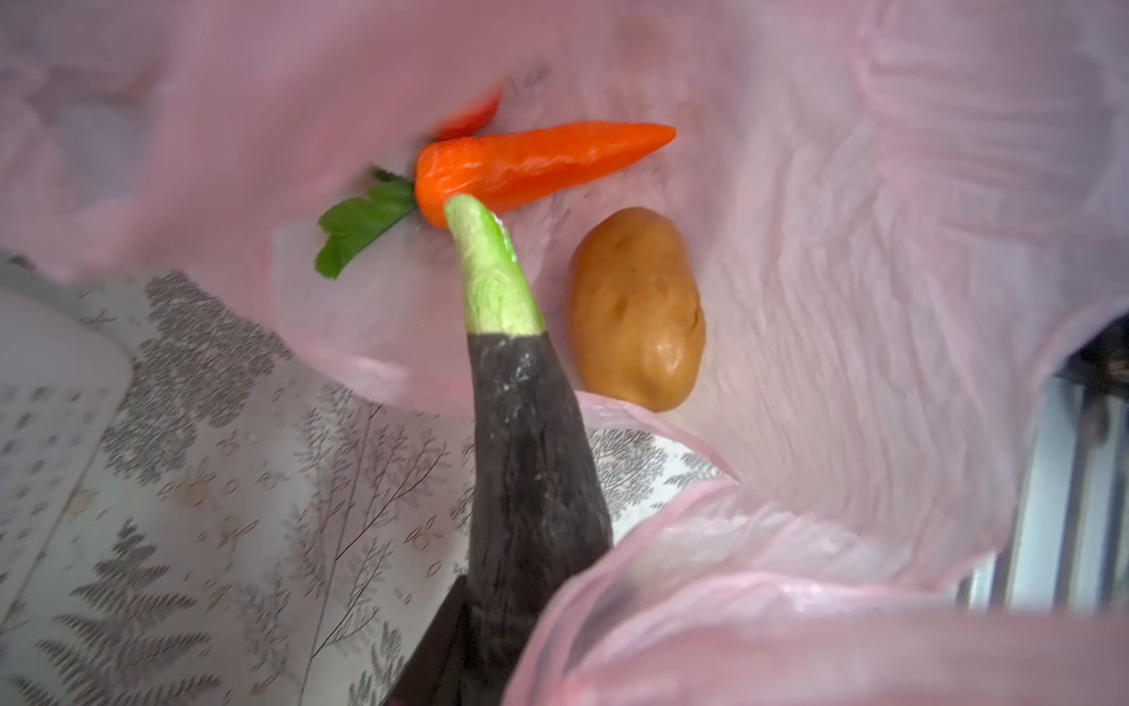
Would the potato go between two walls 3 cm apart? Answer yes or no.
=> No
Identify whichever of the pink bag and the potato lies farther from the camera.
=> pink bag
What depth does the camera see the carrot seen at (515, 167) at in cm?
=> 19.9
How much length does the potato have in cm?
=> 8.9
